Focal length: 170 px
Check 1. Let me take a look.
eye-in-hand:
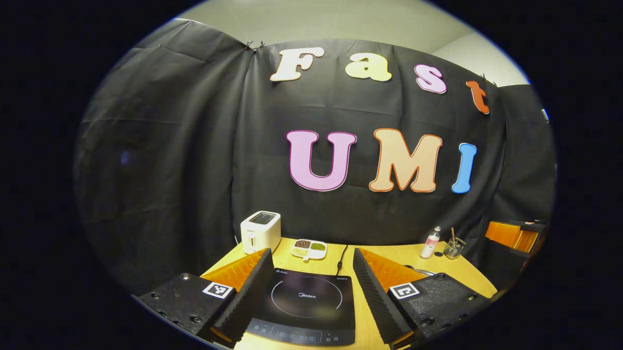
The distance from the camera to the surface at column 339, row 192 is 72 centimetres.
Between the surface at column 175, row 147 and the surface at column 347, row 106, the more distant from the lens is the surface at column 347, row 106.
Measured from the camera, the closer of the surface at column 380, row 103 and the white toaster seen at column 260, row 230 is the white toaster seen at column 260, row 230.
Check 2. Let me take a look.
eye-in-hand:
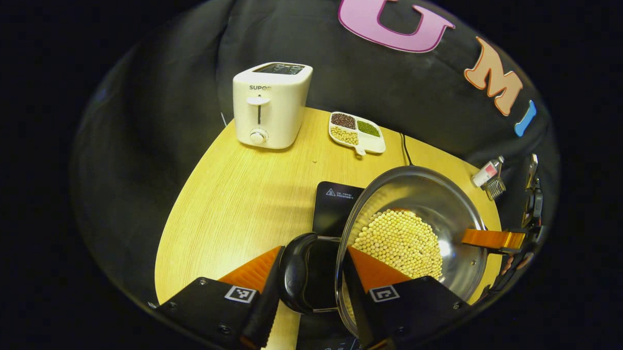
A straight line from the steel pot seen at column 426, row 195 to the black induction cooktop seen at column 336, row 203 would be 14 centimetres long.
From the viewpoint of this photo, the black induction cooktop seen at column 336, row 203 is 21 centimetres away.
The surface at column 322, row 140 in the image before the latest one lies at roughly 72 centimetres from the camera.
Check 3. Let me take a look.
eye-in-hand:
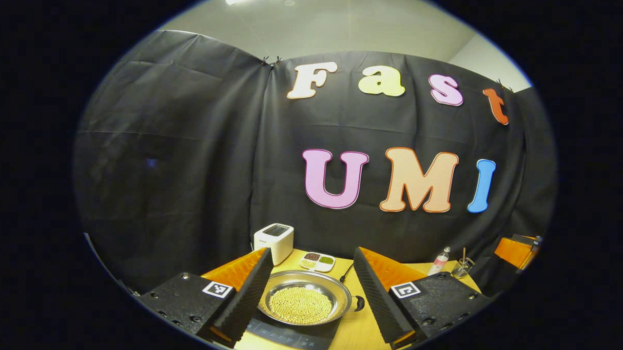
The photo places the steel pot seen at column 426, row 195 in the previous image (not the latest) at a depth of 20 centimetres.
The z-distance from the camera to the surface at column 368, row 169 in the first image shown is 69 centimetres.
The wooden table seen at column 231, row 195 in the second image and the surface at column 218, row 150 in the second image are 12 centimetres apart.
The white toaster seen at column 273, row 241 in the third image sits 60 centimetres from the camera.
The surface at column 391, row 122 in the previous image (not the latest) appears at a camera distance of 45 centimetres.
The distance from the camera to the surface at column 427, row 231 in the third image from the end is 68 centimetres.
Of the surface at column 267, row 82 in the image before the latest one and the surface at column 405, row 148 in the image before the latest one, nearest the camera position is the surface at column 267, row 82 in the image before the latest one.
